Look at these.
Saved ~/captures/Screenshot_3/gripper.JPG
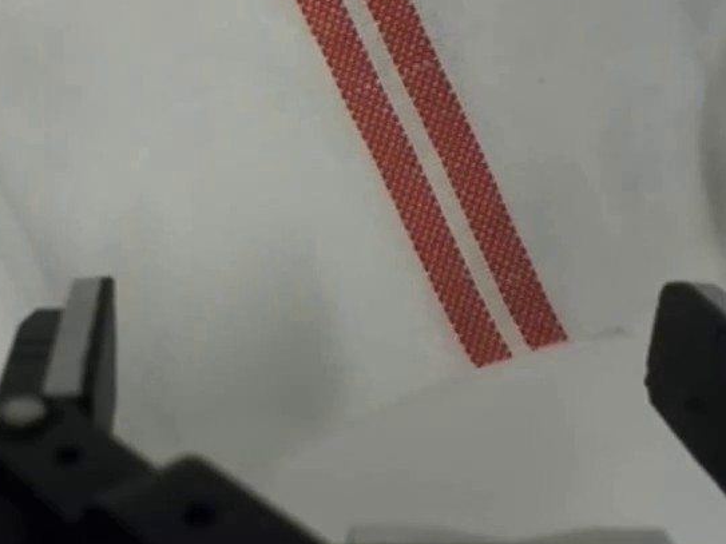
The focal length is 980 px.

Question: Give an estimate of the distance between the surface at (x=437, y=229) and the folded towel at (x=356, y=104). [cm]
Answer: 4.0

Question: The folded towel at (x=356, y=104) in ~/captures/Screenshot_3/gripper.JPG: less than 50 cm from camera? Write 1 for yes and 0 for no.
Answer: 1

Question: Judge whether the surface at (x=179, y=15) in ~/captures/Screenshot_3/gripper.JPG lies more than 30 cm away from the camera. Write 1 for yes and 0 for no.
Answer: 0

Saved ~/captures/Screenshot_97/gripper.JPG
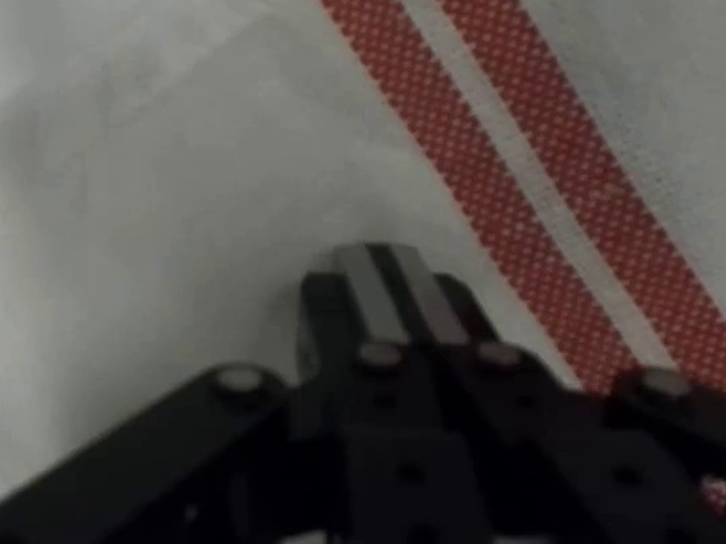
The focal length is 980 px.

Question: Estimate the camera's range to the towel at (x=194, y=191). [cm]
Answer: 17.9

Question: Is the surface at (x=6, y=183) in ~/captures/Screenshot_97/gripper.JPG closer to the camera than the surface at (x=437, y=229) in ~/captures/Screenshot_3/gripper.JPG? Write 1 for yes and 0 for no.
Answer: 1

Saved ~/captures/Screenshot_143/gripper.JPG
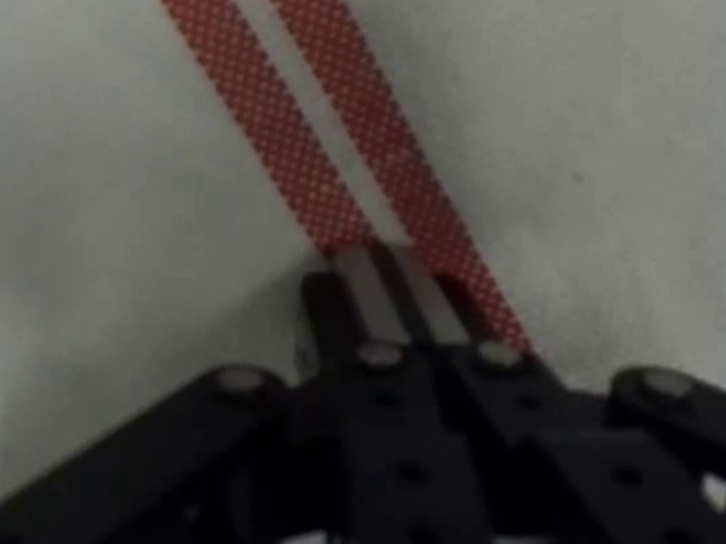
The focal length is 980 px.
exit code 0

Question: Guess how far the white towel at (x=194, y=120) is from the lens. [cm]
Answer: 16.4

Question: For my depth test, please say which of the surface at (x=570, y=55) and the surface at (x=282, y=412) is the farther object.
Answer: surface at (x=570, y=55)

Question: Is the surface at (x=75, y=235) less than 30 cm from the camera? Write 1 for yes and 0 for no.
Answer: 1

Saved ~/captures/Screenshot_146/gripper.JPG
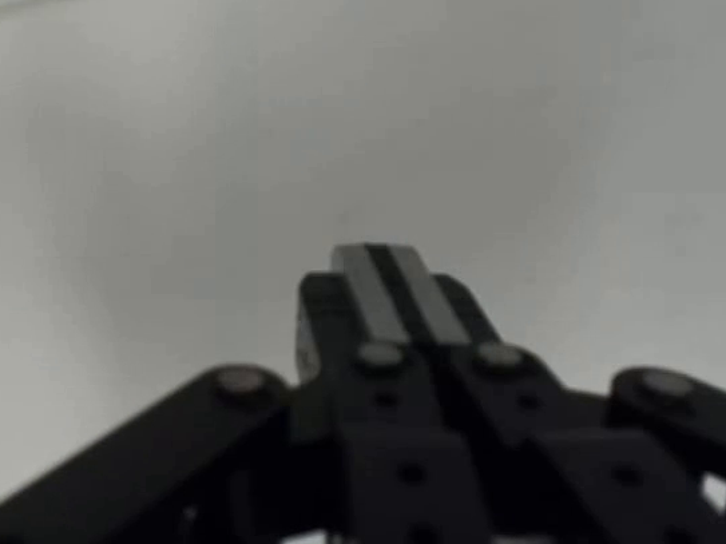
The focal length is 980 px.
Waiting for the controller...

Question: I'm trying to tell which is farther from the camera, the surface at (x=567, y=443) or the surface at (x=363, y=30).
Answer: surface at (x=363, y=30)

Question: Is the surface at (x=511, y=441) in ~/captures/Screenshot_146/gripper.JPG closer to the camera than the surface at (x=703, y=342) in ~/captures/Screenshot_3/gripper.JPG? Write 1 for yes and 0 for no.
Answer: 1

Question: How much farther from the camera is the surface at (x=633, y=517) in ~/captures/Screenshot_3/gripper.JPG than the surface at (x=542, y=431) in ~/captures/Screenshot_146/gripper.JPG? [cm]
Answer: 19.5

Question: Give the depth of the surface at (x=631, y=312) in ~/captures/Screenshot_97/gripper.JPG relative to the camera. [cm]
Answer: 18.8

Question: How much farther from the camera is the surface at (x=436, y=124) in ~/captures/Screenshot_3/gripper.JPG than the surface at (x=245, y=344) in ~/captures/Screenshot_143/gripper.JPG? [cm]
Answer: 8.3

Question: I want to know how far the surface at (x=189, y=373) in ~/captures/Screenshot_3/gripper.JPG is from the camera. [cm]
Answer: 28.5

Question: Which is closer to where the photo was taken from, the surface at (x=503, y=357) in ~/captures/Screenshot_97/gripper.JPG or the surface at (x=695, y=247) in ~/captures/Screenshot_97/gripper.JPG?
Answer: surface at (x=503, y=357) in ~/captures/Screenshot_97/gripper.JPG

